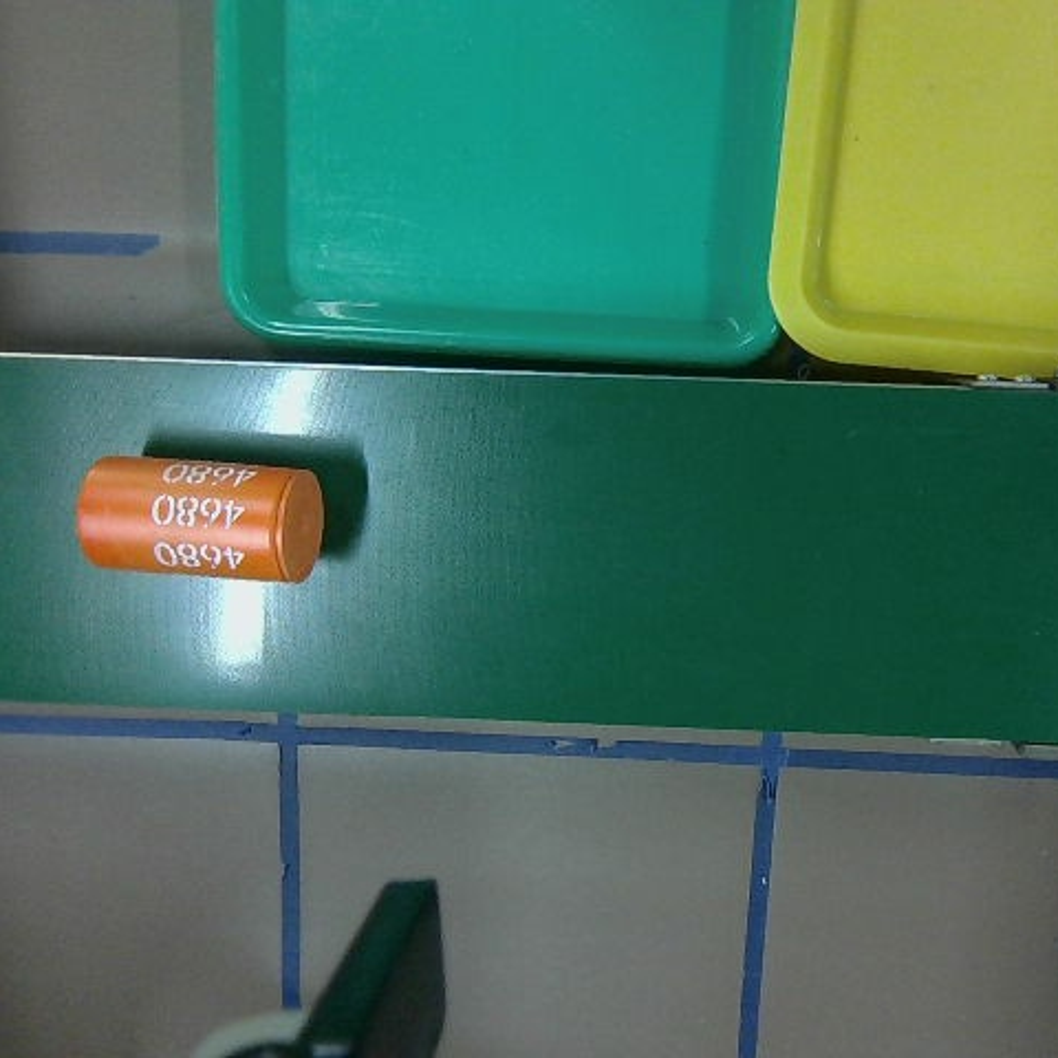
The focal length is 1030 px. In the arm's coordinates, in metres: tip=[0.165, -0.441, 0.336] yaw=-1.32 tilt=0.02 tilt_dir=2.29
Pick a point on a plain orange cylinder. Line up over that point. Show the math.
Plain orange cylinder: pixel (153, 516)
Spot straight below the gripper: (711, 589)
Gap right in the picture ≈ -0.217 m
Gap up in the picture ≈ 0.038 m
Picture right, in the arm's axes = (cos(yaw), sin(yaw)) = (cos(-1.32), sin(-1.32)) = (0.248, -0.969)
Picture up, in the arm's axes = (-sin(yaw), cos(yaw)) = (0.969, 0.248)
Move = gap right × picture right + gap up × picture up = -0.217 × (0.248, -0.969) + 0.038 × (0.969, 0.248) = (-0.017, 0.220) m
Target = tip + move = (0.165, -0.441) + (-0.017, 0.220) = (0.148, -0.221) m
Length of the move = √((-0.017)² + 0.220²) = 0.221 m
Lined up before the move (within 0.02 m)? 0.221 ≥ 0.02, so no
